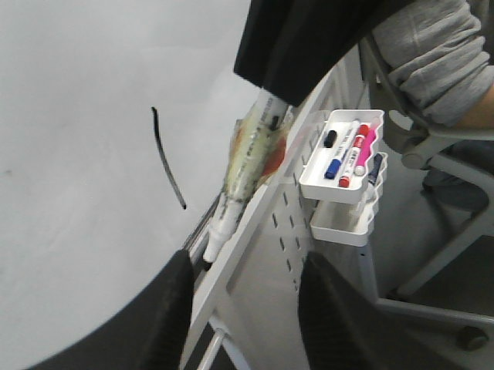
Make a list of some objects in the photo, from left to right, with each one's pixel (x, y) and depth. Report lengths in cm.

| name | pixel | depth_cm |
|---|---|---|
| white plastic tray | [312, 182] | 53.7 |
| blue marker | [330, 173] | 54.8 |
| white plastic tray | [331, 221] | 58.2 |
| red marker | [344, 181] | 52.4 |
| pink marker | [364, 154] | 56.0 |

